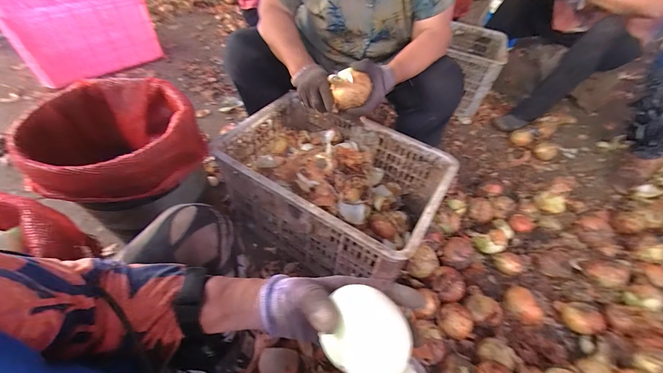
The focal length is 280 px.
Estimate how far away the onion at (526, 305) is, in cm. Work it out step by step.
Opposite edges: (511, 286), (538, 324)
Actual size ≈ 11.9 cm
Size in pixels = √((538 - 511)² + (324 - 286)²) = 47 px
Distance from the camera = focal length · actual size / size in pixels = 280 · 11.9 / 47 = 70.9 cm
